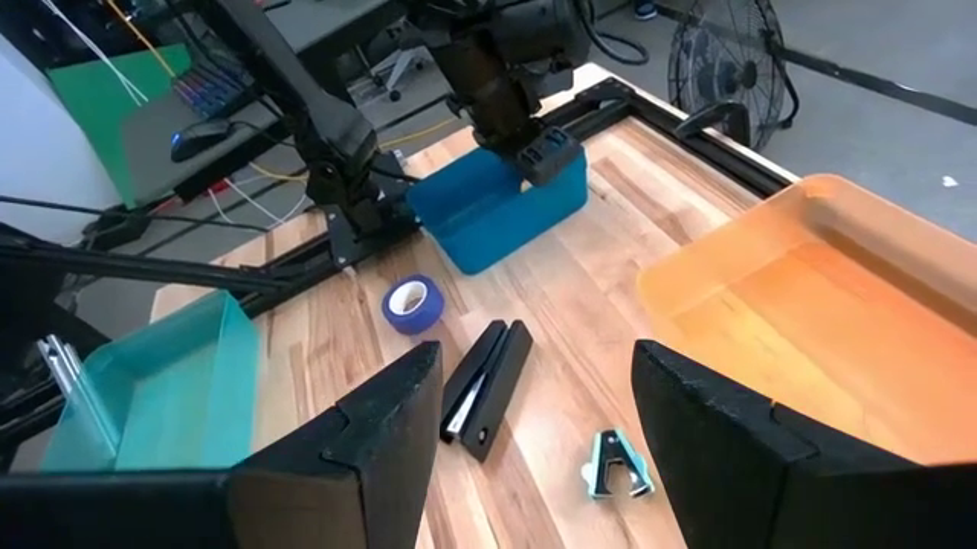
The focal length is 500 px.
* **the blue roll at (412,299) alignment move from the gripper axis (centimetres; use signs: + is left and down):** 10.3, 15.6
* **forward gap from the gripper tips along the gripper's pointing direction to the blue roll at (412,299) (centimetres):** 39.4
